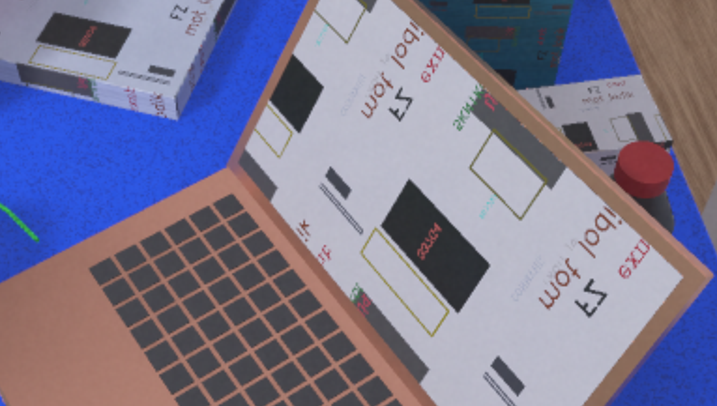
the laptop seen at (337, 319) z-depth (millimeters):
738
shallower of the spot at pixel (204, 206) and the spot at pixel (558, 304):
spot at pixel (558, 304)
proximity winner the spot at pixel (0, 388) vs the spot at pixel (521, 55):
spot at pixel (0, 388)
Distance (the laptop seen at (337, 319), the spot at pixel (53, 341)) (millimeters):
180
the spot at pixel (577, 126) camera range (millimeters):
760
farther object (the spot at pixel (521, 73) | the spot at pixel (53, 341)):
spot at pixel (521, 73)
est. distance the spot at pixel (558, 304) to the spot at pixel (521, 73) (millimeters):
264
the spot at pixel (0, 388) to the spot at pixel (577, 126) straight line (millimeters):
402
